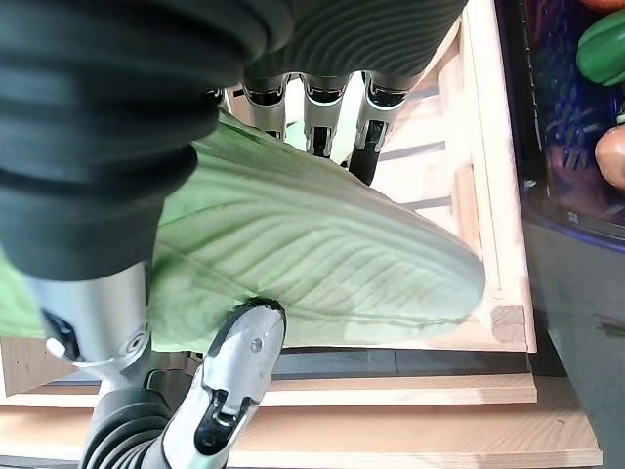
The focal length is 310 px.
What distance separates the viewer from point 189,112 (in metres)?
0.055

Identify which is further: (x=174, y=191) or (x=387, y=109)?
(x=387, y=109)

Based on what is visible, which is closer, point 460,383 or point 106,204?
point 106,204

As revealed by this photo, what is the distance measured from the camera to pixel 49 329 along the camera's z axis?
0.209 ft

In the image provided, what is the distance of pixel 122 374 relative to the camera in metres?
0.080

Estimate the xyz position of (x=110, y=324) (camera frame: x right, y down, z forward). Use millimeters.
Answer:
(-39, 16, 68)

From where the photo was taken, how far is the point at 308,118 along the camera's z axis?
0.148 meters

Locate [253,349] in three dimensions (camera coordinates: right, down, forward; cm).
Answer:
(-1.3, 3.2, 9.9)

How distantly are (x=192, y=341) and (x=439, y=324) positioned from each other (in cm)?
10.0

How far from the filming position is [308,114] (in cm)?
14.5

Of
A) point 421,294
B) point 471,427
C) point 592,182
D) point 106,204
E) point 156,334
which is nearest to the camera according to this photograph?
point 106,204

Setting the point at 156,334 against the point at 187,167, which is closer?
the point at 187,167

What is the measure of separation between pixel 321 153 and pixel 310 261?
88 mm

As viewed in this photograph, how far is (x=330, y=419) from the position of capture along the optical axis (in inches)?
13.96

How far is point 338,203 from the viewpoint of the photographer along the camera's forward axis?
0.095 m

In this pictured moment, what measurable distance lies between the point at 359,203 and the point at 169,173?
0.200 ft

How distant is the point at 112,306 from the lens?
6.6cm

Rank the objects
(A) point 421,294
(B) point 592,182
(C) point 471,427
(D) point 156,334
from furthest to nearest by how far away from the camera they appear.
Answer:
(B) point 592,182, (C) point 471,427, (A) point 421,294, (D) point 156,334

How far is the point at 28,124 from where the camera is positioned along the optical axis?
4.2cm

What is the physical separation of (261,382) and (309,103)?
115mm

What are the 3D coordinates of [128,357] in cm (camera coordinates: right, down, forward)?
(-4.0, 2.6, 7.7)

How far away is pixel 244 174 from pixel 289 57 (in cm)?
3.0

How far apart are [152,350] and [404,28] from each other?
0.364ft
